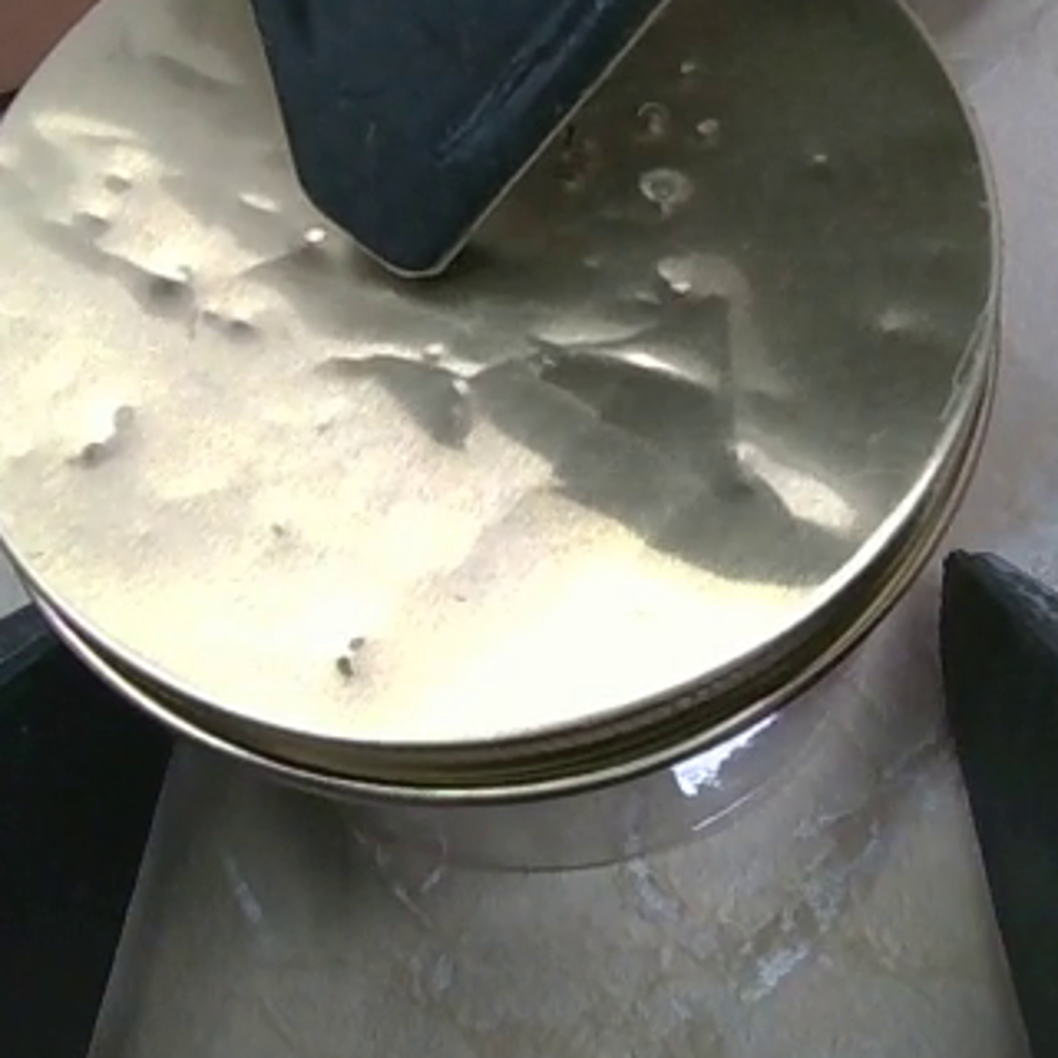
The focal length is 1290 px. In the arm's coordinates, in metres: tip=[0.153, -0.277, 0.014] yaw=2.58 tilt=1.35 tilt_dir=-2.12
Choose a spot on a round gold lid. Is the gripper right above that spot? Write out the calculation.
Round gold lid: pixel (474, 517)
Spot straight below the gripper: (568, 590)
Offset right in the picture ≈ -0.001 m
Offset up in the picture ≈ -0.016 m, ignoring height (the point only appears above the landing spot because of the viewpoint)
Picture right, in the arm's axes = (cos(yaw), sin(yaw)) = (cos(2.58), sin(2.58)) = (-0.846, 0.533)
Picture up, in the arm's axes = (-sin(yaw), cos(yaw)) = (-0.533, -0.846)
Move = offset right * picture right + offset up * picture up = -0.001 * (-0.846, 0.533) + (-0.016) * (-0.533, -0.846) = (0.009, 0.013) m
Goal = tip + move = (0.153, -0.277) + (0.009, 0.013) = (0.162, -0.264) m
Distance to move = sqrt(0.009^2 + 0.013^2) = 0.016 m
Lined up (within 0.02 m)? 0.016 < 0.02, so yes
